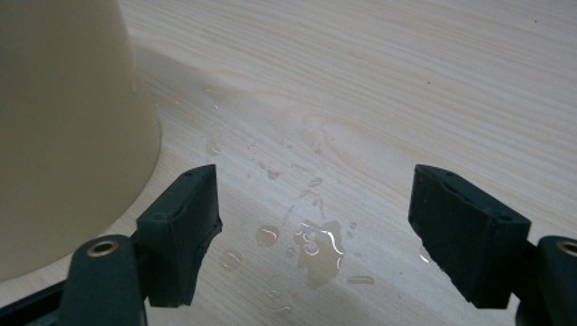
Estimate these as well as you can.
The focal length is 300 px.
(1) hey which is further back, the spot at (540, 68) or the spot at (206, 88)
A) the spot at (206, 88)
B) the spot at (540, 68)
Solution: B)
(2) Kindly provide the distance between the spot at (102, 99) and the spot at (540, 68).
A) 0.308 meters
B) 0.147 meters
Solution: A)
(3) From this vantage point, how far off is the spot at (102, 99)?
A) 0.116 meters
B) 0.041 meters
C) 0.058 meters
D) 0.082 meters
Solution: A)
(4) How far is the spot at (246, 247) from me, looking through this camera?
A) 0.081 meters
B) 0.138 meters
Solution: B)
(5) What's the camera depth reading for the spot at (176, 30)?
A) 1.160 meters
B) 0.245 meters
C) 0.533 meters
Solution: B)
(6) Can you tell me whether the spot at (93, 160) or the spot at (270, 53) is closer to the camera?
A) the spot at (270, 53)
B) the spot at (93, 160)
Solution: B)
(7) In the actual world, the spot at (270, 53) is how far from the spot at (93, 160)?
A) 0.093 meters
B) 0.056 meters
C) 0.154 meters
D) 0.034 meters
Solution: C)
